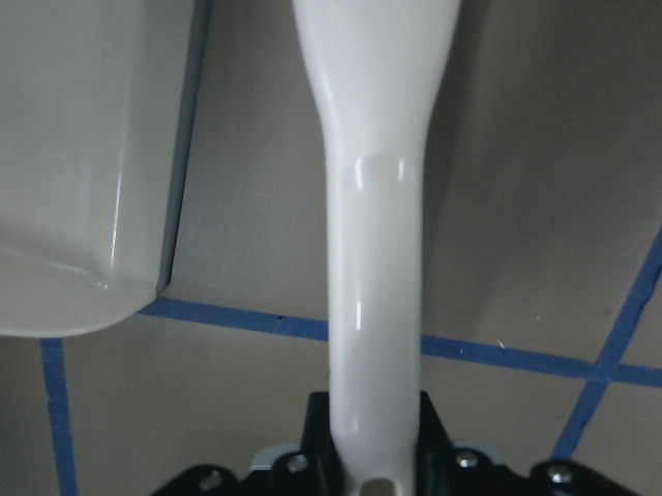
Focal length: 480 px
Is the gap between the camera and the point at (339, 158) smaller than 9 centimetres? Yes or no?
No.

